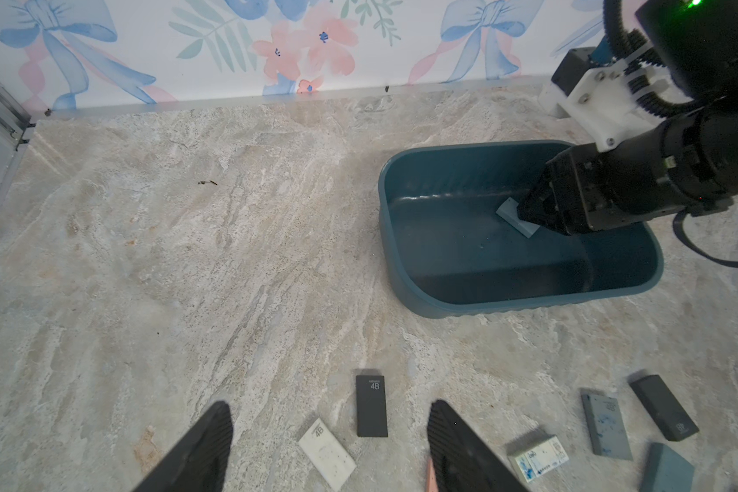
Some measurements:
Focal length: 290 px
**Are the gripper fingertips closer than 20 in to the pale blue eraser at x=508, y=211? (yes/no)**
Yes

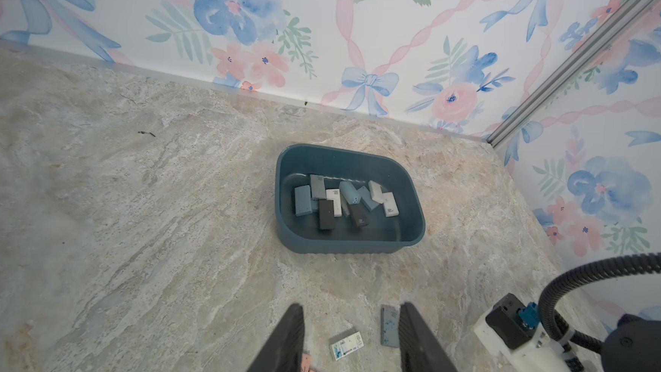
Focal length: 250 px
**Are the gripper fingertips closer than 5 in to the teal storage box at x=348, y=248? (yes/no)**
No

